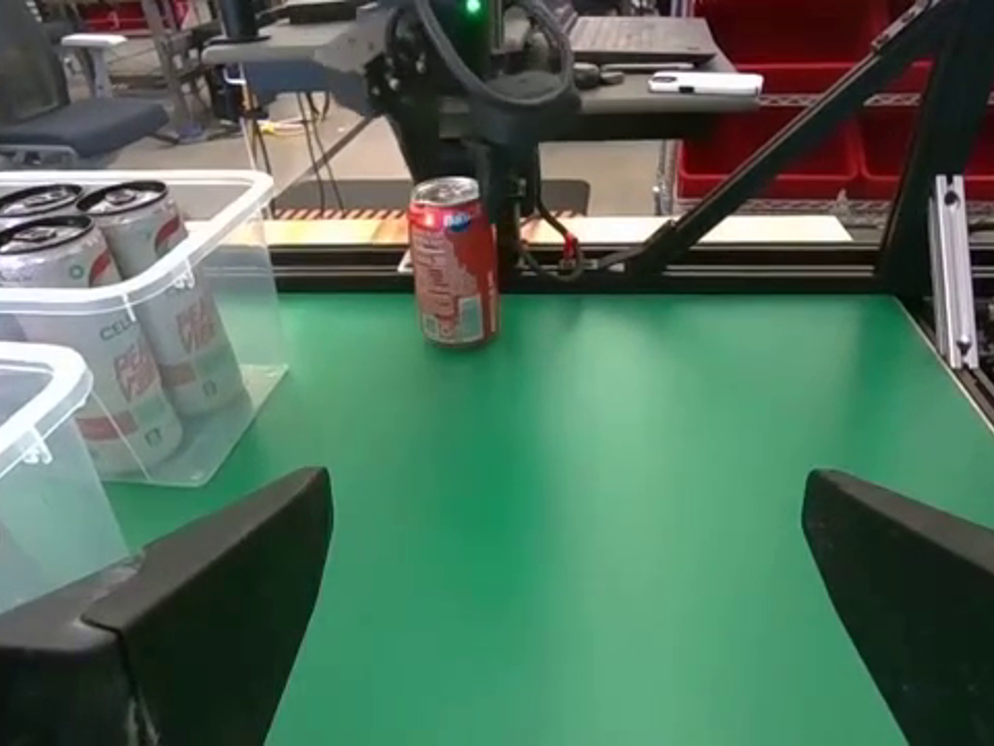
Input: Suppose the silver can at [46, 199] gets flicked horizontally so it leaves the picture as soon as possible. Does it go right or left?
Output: left
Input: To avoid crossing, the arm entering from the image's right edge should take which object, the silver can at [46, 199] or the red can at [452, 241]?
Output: the red can
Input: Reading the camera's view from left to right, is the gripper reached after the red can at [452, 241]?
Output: yes
